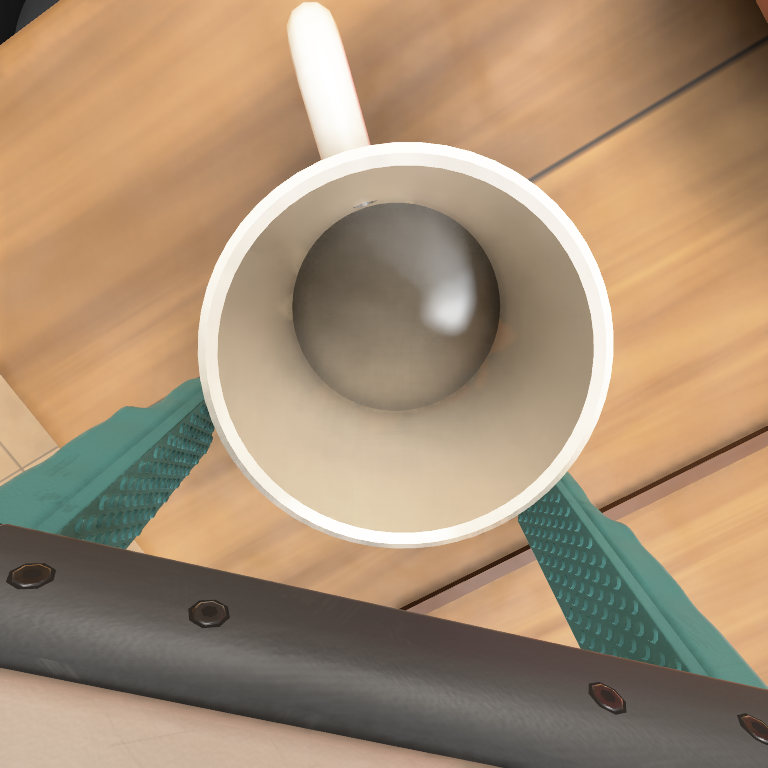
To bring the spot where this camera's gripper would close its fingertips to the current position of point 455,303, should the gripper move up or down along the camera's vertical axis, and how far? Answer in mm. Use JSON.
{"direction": "up", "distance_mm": 53}

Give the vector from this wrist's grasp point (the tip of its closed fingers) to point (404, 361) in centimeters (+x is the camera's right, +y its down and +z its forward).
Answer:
(1.1, -3.3, 1.0)

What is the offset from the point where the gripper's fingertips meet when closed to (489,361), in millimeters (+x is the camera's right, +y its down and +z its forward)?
(41, -32, 5)

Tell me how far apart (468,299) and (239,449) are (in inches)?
4.15

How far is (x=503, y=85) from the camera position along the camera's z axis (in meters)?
0.175

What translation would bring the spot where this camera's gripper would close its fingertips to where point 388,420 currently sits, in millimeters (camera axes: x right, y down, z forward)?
(5, -11, 5)

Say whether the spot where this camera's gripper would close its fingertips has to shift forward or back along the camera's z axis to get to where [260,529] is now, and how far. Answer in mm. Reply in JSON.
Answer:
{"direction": "forward", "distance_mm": 35}

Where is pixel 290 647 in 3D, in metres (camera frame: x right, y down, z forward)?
(-0.011, 0.030, 0.061)

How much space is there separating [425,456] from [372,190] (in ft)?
0.250

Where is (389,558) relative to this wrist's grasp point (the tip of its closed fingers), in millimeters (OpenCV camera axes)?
(5, 49, 39)

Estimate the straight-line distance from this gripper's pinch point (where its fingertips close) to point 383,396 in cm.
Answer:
2.4

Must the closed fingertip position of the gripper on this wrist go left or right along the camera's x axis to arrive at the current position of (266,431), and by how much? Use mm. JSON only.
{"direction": "left", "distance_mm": 26}

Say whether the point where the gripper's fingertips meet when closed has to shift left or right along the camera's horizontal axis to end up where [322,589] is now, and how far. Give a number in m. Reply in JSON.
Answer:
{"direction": "left", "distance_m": 0.023}

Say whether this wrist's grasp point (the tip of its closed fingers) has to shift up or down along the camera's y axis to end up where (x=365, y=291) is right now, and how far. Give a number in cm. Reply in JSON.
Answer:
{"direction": "up", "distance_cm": 5.7}

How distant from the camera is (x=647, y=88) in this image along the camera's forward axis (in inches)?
6.92

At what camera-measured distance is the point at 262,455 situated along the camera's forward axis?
0.121 meters

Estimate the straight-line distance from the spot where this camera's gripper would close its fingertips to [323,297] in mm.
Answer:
58

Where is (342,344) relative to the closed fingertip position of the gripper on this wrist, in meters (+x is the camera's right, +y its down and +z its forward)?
(-0.012, -0.039, 0.008)

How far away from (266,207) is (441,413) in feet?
0.344

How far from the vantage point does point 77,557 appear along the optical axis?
66 millimetres
